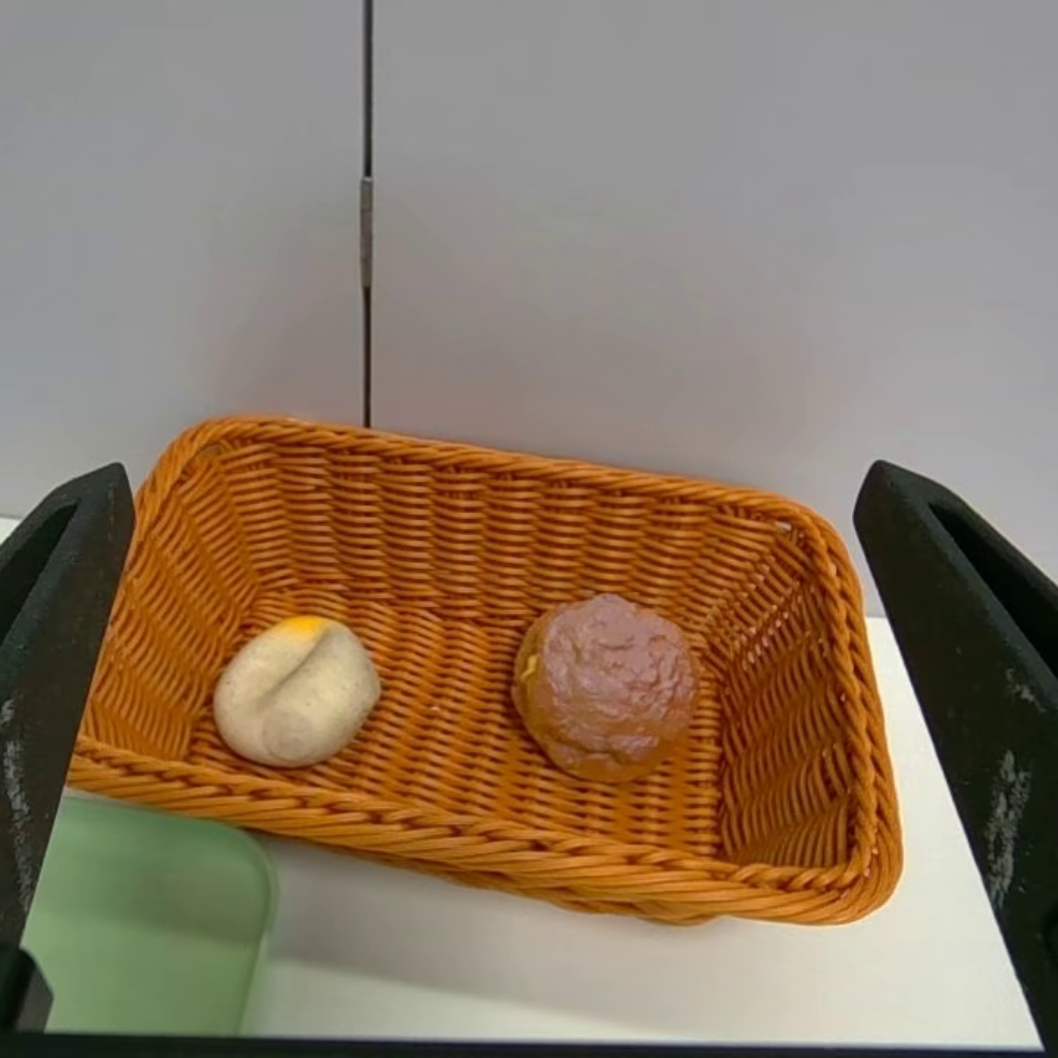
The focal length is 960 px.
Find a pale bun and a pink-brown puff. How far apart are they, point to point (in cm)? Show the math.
Pale bun: pixel (294, 691), depth ≈ 37.9 cm
Pink-brown puff: pixel (606, 682), depth ≈ 36.7 cm
Difference across the image ≈ 12.1 cm
Depth difference = 37.9 − 36.7 = 1.2 cm
Total distance = √(difference across the image² + depth difference²) = √(12.1² + 1.2²) = 12.2 cm
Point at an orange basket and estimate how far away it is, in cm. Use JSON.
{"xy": [488, 866], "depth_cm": 29.7}
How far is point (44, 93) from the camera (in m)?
0.36
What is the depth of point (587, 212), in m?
0.36
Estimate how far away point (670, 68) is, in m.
0.33
